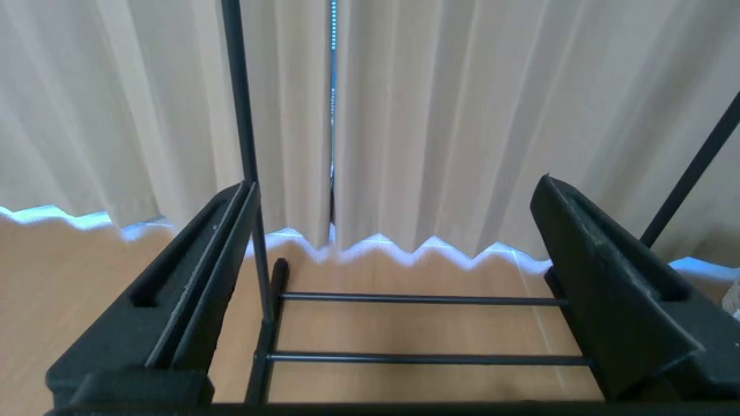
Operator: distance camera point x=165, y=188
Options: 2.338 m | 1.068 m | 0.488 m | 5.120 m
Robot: 1.068 m
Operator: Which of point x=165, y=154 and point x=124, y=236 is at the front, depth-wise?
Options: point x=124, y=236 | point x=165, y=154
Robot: point x=165, y=154
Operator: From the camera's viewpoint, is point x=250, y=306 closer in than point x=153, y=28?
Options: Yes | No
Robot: No
